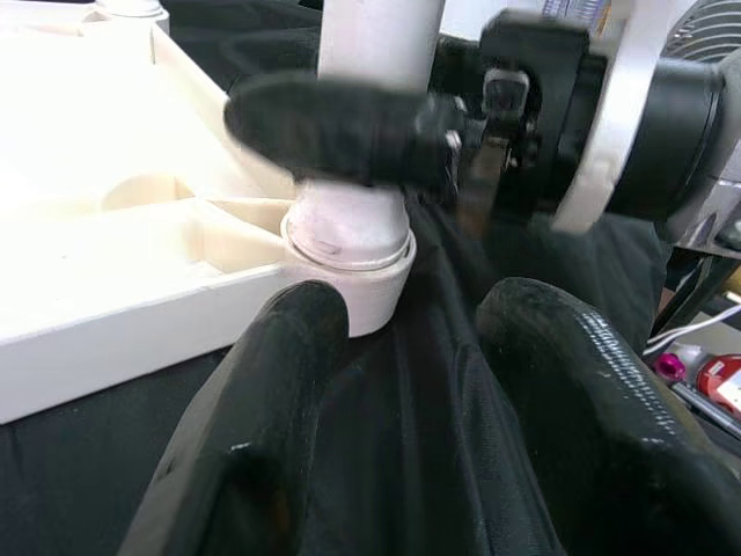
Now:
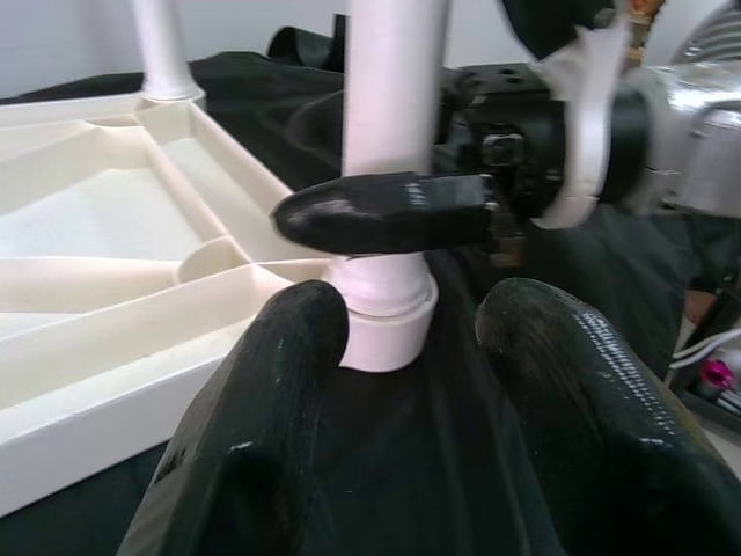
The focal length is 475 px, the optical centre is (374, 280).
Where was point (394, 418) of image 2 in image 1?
[351, 384]
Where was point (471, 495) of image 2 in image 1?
[433, 474]
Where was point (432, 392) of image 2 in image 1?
[396, 358]
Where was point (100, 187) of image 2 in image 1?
[27, 99]
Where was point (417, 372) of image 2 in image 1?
[381, 336]
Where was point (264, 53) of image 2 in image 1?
out of view
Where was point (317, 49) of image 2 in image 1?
out of view
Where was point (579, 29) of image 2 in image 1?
out of view
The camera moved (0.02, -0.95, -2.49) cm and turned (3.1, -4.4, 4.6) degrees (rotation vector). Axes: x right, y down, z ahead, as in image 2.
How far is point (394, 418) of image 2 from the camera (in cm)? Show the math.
Same point in image 1: (351, 384)
Lens distortion: small
Corrected for the turn = (351, 384) rotated by (-3.1, 4.4, -4.6) degrees = (397, 411)
Disparity in y = 411 - 418 = -7 px, too small to triangulate
Depth ≈ 19.1 cm
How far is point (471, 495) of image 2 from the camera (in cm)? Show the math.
Same point in image 1: (433, 474)
Lens distortion: small
Corrected for the turn = (433, 474) rotated by (-3.1, 4.4, -4.6) degrees = (489, 501)
Disparity in x = 489 - 471 = 18 px
Pixels from centre = 489 - 374 = 115 px
Depth = (focal length * move right - pixels from centre * move ahead) / disparity = (475 * 0.02 - 115 * (-2.49)) / 18 = (9.5 - (-286.35)) / 18 = 295.85 / 18 = 16.4 cm
